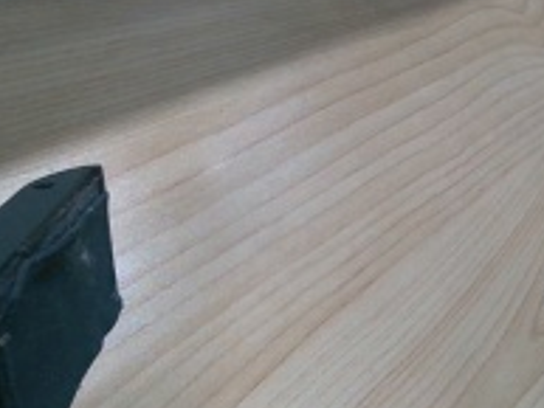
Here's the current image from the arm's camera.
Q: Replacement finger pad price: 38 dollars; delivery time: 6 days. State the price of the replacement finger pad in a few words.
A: 38 dollars
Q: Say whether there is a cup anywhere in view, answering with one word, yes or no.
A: No
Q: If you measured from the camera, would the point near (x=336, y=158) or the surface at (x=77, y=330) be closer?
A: The surface at (x=77, y=330)
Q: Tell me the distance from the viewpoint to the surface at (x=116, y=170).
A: 0.190 meters
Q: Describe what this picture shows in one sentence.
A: A dark gripper finger reaches in from the left over a bare, light wood-grain surface, with a shaded band of wood-grain across the top left.
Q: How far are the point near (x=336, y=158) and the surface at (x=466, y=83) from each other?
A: 0.106 meters
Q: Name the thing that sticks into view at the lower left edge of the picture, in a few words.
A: a dark gripper finger
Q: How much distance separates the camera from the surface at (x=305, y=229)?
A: 0.212 meters
